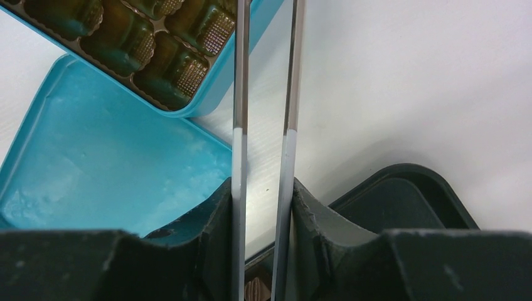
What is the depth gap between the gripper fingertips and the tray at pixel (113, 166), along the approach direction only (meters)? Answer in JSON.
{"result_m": 0.058}

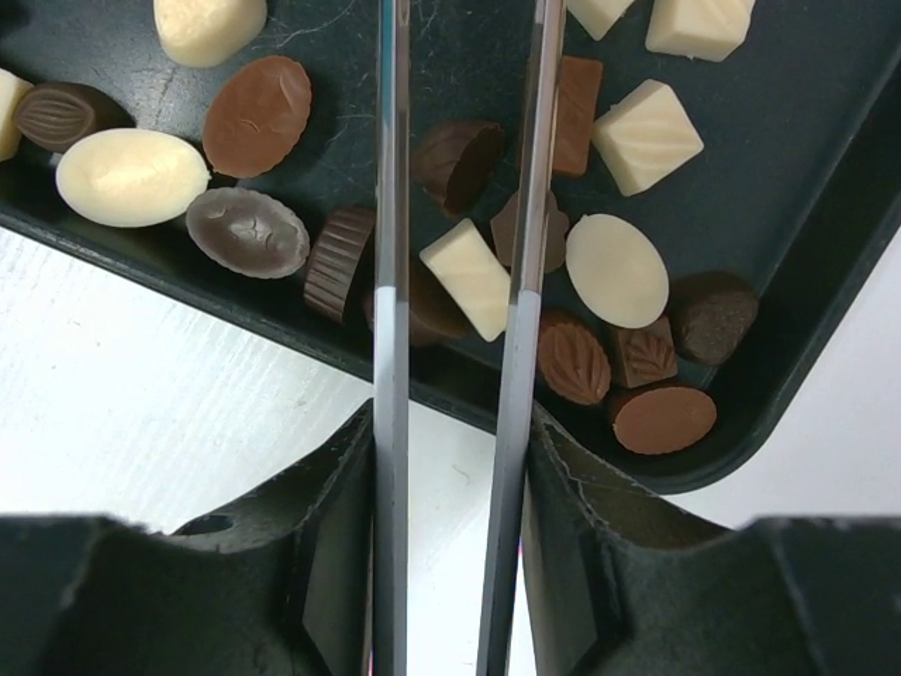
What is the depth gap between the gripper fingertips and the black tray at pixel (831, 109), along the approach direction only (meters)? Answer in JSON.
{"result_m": 0.104}

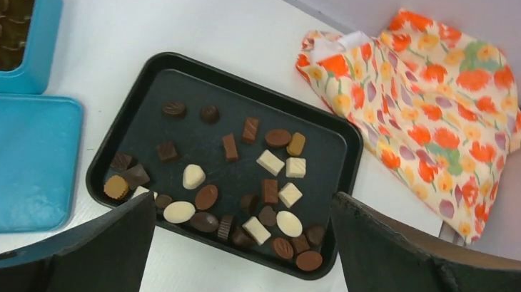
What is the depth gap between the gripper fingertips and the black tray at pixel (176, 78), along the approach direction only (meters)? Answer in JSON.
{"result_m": 0.314}

